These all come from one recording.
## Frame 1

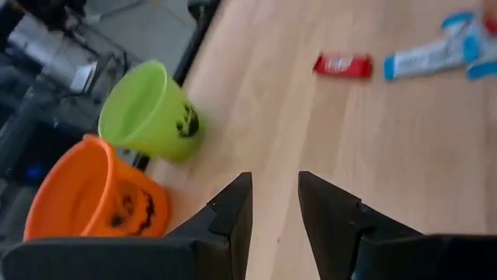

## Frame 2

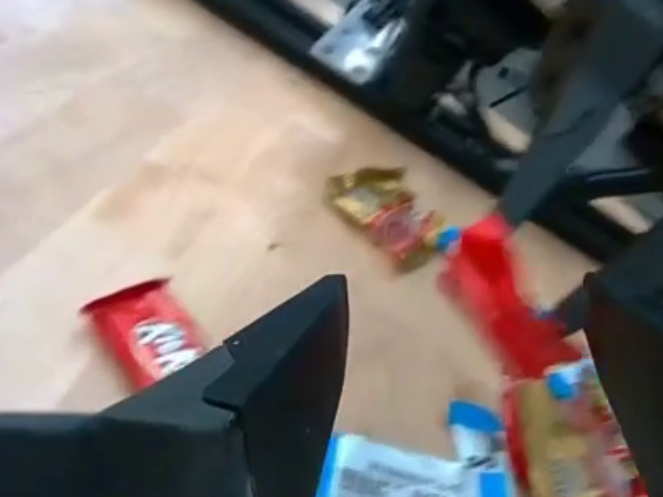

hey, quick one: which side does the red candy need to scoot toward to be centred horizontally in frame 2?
right
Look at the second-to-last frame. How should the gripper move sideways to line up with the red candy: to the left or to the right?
right
